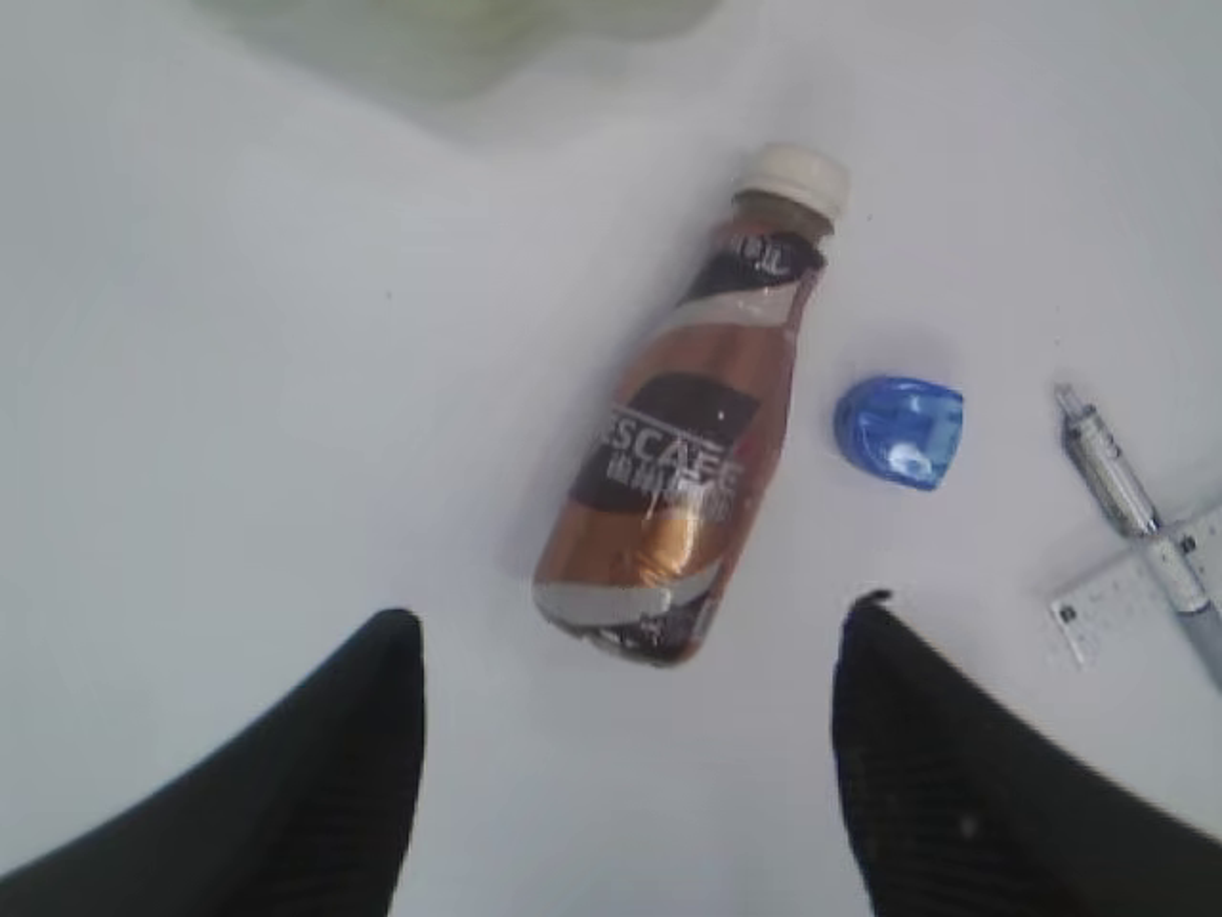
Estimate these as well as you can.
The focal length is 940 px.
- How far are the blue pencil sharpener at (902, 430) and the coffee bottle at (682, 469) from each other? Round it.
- 4 in
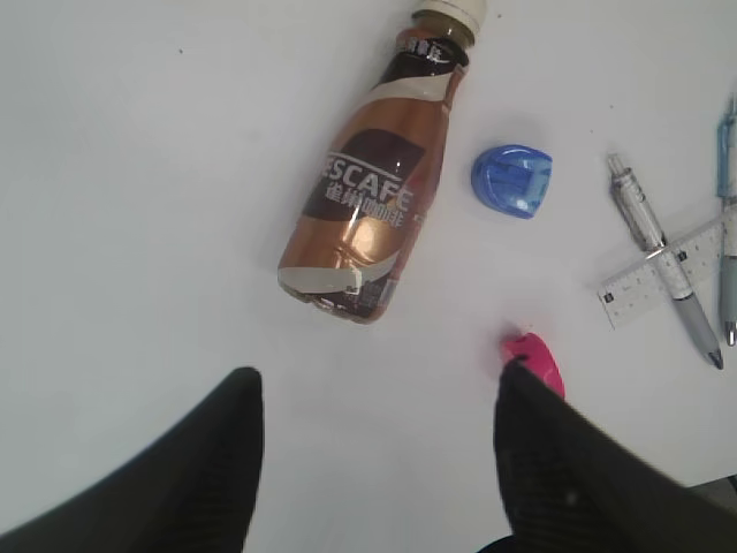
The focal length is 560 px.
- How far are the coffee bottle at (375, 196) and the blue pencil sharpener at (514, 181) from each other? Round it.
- 4 in
